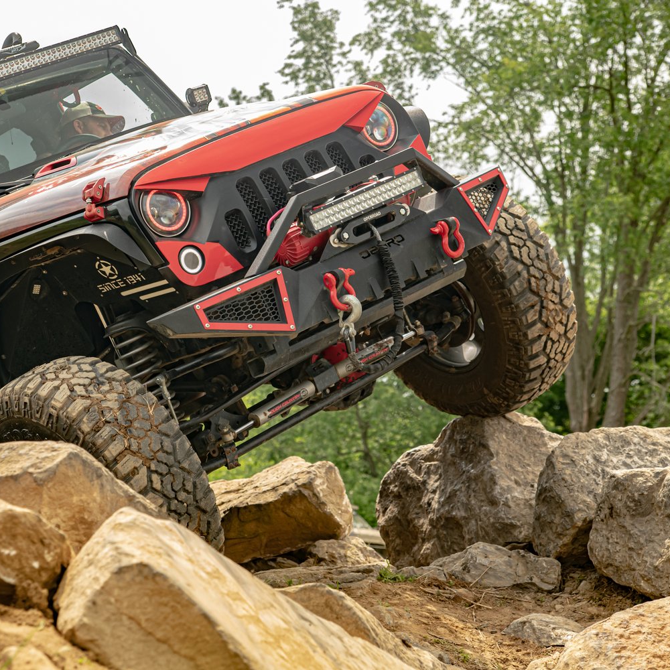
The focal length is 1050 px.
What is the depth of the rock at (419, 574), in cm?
573.0
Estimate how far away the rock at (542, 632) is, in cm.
463.7
